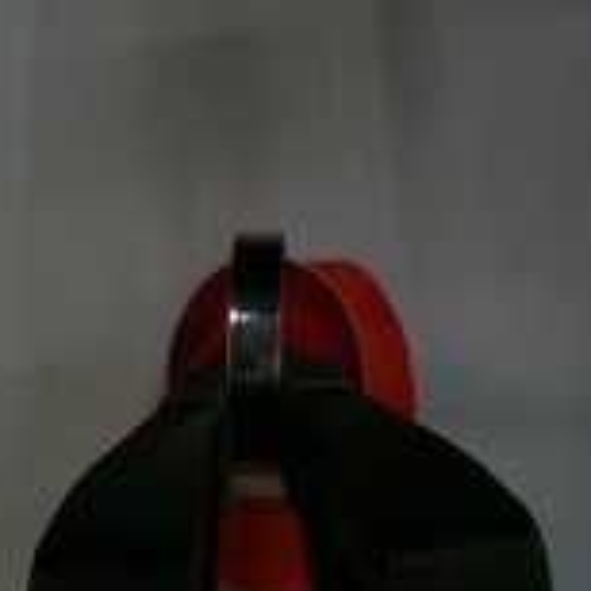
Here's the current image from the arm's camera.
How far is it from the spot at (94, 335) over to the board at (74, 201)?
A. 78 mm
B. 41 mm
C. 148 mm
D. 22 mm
B. 41 mm
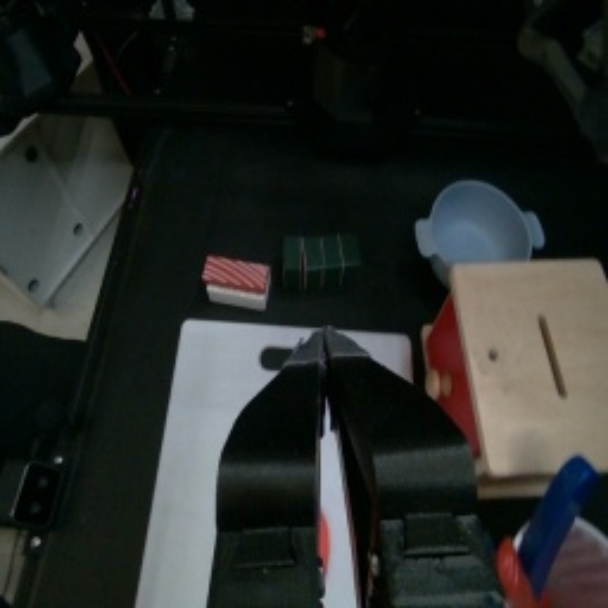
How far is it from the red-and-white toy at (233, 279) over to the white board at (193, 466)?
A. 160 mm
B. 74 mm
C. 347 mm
A. 160 mm
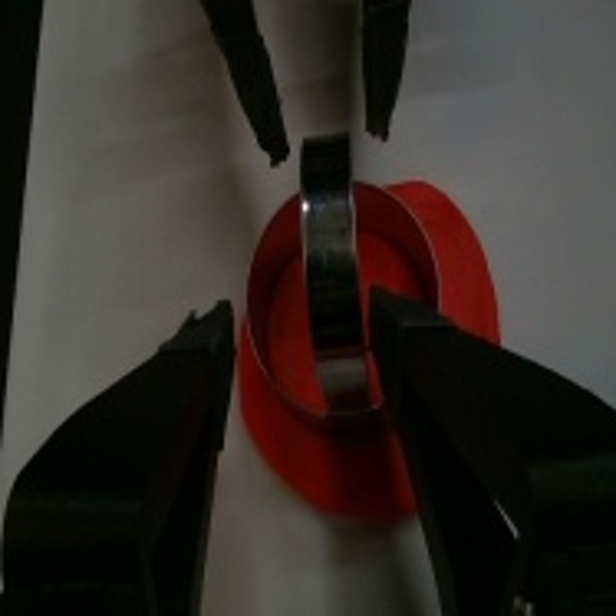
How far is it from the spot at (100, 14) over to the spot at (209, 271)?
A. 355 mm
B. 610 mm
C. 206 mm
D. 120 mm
D. 120 mm
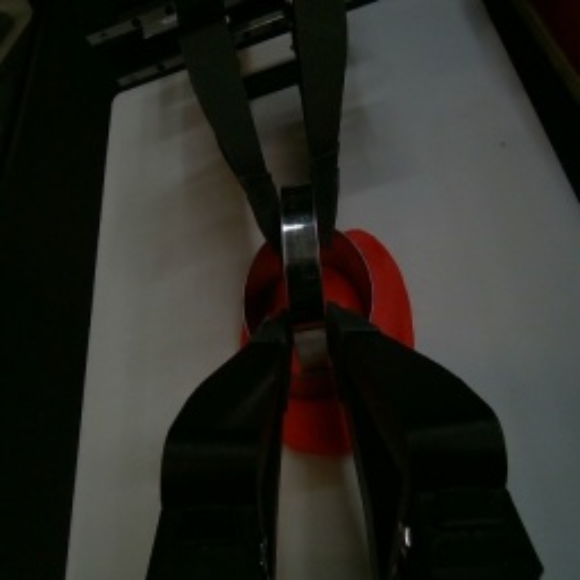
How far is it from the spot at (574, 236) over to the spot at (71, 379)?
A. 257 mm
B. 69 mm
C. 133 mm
A. 257 mm
